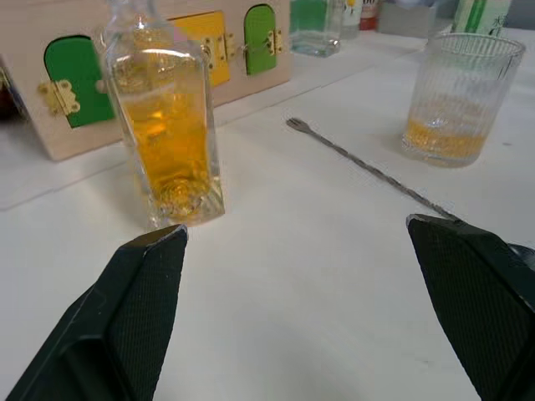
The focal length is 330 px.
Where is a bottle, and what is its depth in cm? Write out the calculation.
Location: (155, 68)
Opposite edges: (119, 118), (210, 100)
Span in the image = √((210 − 119)² + (118 − 100)²) = 93 px
Actual span ≈ 5.4 cm
Depth = focal length × actual span / span in the image = 330 × 5.4 / 93 = 19.2 cm
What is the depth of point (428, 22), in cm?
59.7
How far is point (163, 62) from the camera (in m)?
0.178
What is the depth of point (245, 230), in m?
0.225
